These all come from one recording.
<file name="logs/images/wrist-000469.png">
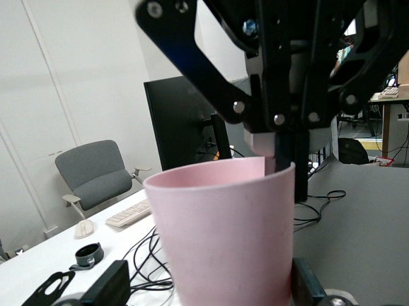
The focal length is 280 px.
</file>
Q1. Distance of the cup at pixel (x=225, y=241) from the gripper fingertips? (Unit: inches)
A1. 2.5

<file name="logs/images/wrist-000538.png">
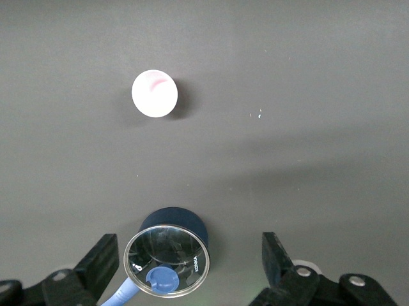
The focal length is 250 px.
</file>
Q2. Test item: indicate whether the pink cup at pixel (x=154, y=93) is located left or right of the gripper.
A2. left

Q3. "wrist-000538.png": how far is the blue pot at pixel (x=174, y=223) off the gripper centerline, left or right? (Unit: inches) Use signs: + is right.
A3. -2.1

